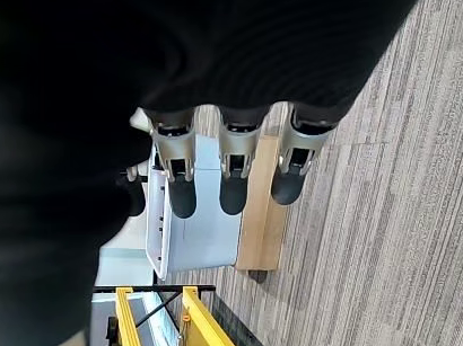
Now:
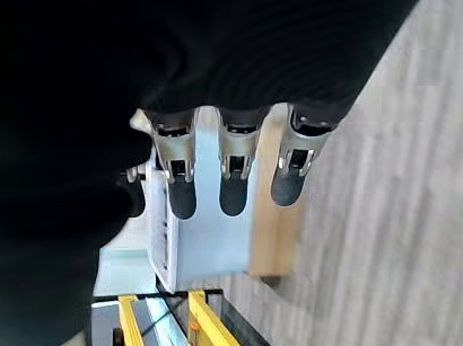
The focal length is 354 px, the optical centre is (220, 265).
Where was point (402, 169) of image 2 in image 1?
[372, 175]
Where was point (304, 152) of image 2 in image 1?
on the gripper
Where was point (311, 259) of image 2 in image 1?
[293, 255]
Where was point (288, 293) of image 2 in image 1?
[272, 287]
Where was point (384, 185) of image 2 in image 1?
[357, 188]
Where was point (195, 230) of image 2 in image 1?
[189, 222]
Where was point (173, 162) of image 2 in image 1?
on the gripper
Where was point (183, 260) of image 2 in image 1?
[177, 250]
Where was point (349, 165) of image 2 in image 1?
[329, 169]
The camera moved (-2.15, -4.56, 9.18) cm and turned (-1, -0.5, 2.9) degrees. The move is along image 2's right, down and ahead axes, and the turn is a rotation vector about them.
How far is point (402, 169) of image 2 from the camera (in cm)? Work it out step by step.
Match in image 1: (372, 175)
Lens distortion: small
Without the rotation = (372, 175) rotated by (1, 0.5, -2.9) degrees = (371, 160)
Parallax in x = 371 − 402 = -31 px
Pixels from centre = 371 − 220 = 151 px
Depth = (focal length × move right − pixels from centre × move ahead) / parallax = (354 × (-2.15) − 151 × 9.18) / (-31) = (-761.1 − 1386.18) / (-31) = -2147.28 / (-31) = 69.3 cm
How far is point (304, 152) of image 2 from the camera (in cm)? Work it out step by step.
Match in image 1: it moves with the camera, so can't triangulate
Depth ≈ 13.9 cm
